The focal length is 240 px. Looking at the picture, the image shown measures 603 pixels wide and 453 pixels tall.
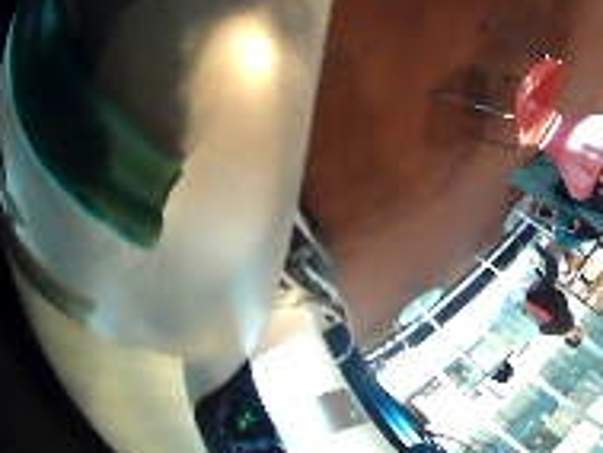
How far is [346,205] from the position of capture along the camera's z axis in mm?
1228

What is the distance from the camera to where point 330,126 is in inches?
35.96

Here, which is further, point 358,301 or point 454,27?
point 358,301

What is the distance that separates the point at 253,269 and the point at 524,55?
178.1cm

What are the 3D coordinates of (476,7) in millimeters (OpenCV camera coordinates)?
(697, -986, 568)

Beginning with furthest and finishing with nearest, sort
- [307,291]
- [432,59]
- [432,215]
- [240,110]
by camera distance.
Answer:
1. [432,215]
2. [432,59]
3. [307,291]
4. [240,110]

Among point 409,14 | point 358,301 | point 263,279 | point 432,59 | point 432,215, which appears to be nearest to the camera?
point 263,279

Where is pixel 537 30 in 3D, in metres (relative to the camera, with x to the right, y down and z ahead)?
(1.352, -1.184, 0.612)

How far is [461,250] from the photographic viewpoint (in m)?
2.102

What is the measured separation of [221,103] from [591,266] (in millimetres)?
6558

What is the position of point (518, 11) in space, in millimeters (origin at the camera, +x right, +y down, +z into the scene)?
(1052, -1142, 543)

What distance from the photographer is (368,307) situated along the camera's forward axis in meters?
2.111

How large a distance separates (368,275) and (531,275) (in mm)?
2529

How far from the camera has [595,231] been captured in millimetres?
1069

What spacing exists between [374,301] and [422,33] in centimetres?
201.1

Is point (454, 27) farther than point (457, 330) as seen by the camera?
No

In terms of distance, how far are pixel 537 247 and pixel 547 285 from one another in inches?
24.70

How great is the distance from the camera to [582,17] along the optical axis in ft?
1.489

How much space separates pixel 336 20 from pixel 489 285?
3381 millimetres

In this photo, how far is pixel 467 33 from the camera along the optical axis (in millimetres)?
664

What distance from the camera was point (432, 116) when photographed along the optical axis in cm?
96.2

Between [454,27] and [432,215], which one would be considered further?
[432,215]

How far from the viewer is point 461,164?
126.1 centimetres
